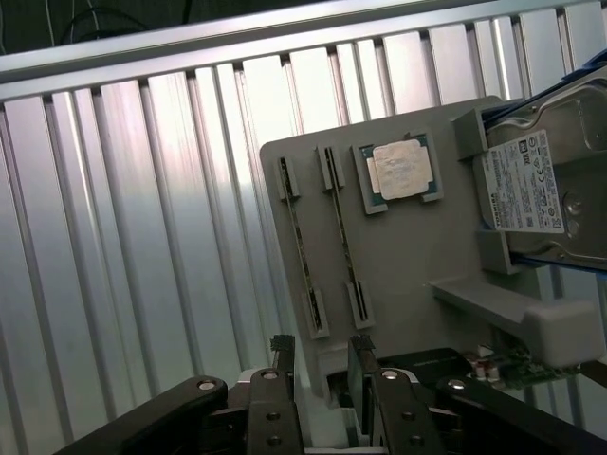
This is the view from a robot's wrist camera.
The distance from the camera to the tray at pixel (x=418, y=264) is 30.8 centimeters.
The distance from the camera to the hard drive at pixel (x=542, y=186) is 22.4 centimeters.
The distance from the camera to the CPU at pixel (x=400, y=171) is 29.3 centimeters.
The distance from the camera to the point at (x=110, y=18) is 113.5 centimeters.
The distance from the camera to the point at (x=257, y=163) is 31.0 centimeters.
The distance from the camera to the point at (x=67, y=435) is 31.1 centimeters.
